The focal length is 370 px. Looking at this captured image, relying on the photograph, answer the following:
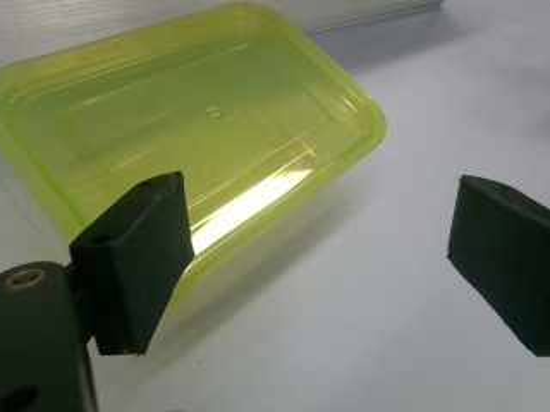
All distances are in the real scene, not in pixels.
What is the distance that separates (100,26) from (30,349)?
20.9 cm

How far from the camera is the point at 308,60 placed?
0.637ft

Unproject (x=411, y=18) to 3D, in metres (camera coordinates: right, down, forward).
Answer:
(0.130, -0.178, 0.344)

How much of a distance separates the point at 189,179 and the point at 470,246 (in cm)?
13.5

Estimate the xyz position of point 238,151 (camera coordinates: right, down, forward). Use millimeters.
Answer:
(-20, -29, 202)

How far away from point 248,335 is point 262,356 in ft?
0.034

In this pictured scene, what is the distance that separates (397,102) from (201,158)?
0.531ft

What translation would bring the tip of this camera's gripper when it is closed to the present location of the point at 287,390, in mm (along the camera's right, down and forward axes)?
(-11, 71, 44)

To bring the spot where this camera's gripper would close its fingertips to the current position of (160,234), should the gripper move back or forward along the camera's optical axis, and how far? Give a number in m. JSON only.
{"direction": "back", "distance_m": 0.022}

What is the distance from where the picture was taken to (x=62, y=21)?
0.208 m

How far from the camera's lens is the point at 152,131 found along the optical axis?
0.636ft

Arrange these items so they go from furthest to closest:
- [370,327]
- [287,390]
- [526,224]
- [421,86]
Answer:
[421,86] → [370,327] → [287,390] → [526,224]

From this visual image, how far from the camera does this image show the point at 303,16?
27.1 centimetres

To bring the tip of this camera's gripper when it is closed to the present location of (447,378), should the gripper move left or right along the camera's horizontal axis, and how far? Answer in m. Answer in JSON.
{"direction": "right", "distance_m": 0.068}

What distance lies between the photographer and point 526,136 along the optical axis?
0.297m

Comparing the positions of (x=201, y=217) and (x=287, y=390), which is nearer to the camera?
(x=287, y=390)

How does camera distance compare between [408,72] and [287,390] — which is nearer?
[287,390]

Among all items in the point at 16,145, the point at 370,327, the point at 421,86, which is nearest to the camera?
the point at 16,145

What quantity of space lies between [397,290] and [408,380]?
0.044 meters

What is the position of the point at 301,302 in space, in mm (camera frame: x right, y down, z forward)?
(13, 46, 177)

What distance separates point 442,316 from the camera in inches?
7.60

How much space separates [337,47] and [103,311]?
0.891ft

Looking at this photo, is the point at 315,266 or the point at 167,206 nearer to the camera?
the point at 167,206

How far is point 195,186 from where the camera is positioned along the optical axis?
0.619 feet

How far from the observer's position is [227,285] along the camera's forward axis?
0.565 feet

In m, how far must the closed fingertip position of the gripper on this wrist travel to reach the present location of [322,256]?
0.084

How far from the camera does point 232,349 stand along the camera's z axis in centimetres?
15.9
